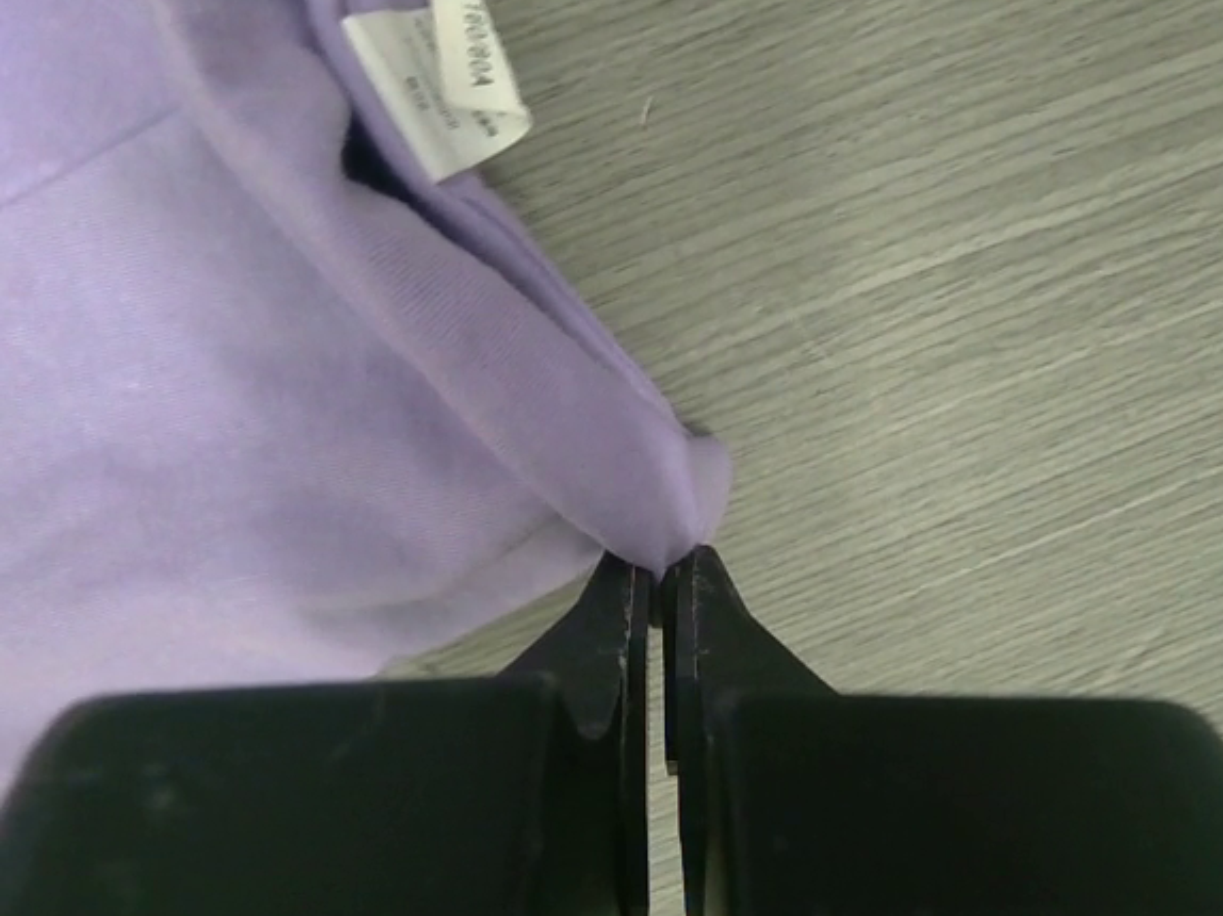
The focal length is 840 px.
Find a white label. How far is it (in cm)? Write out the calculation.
Location: (437, 67)
Edges: (382, 100), (500, 41)
Apparent span = √((500 - 382)² + (100 - 41)²) = 132 px
True span ≈ 2.3 cm
Depth = focal length × true span / apparent span = 840 × 2.3 / 132 = 14.6 cm
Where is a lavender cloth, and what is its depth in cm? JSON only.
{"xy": [320, 422], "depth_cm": 15.5}
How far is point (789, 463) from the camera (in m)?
0.167
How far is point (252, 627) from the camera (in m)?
0.163
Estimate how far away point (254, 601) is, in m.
0.160
